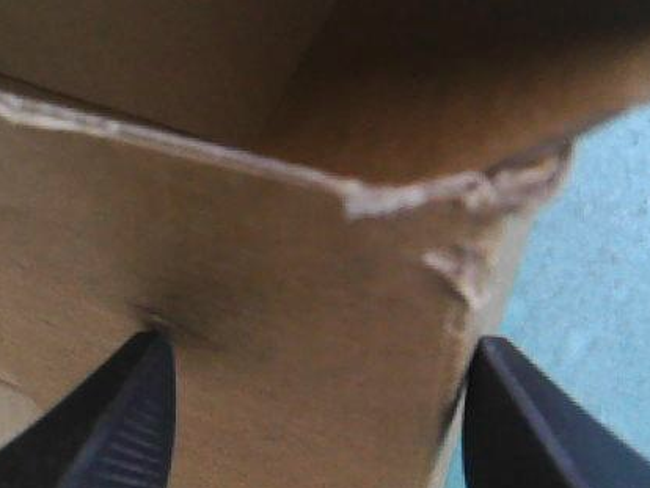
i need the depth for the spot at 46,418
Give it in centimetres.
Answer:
9.2 cm.
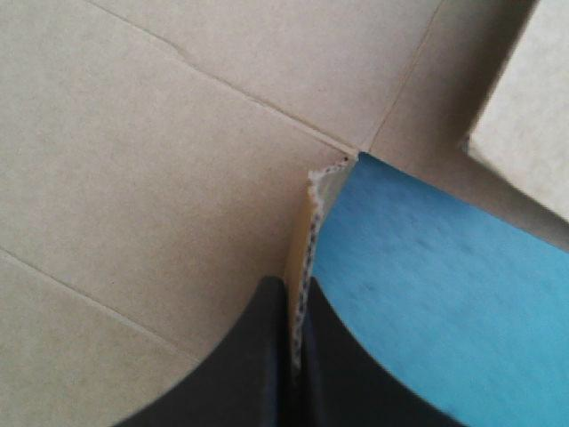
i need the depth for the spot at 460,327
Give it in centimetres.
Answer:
20.7 cm.
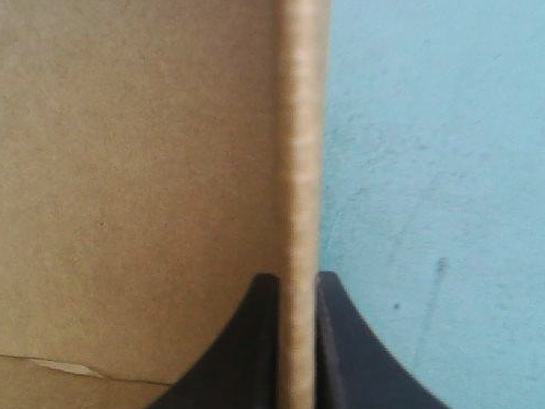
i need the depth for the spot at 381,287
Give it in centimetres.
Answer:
34.1 cm.
